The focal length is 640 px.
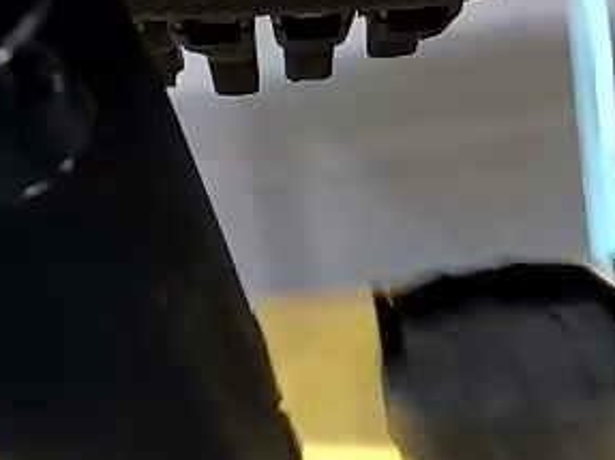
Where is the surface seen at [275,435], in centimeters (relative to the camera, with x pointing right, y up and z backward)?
(-0.4, -2.4, -7.6)

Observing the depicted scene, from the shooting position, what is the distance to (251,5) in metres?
0.081

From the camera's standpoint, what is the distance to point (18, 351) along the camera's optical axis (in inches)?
2.20

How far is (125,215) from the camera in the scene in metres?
0.057

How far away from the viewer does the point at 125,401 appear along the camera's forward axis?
0.200 ft

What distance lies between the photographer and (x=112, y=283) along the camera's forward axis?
0.057 metres

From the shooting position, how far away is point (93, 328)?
57mm

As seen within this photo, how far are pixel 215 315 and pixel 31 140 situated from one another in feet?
0.084

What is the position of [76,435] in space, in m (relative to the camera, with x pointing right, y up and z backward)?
(-0.023, -0.020, -0.060)

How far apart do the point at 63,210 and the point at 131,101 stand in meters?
0.012

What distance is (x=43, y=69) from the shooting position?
52mm

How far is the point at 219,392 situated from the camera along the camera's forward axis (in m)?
0.067

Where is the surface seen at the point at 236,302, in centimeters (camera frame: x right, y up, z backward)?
(-0.8, -0.8, -7.0)

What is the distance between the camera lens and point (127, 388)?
61mm
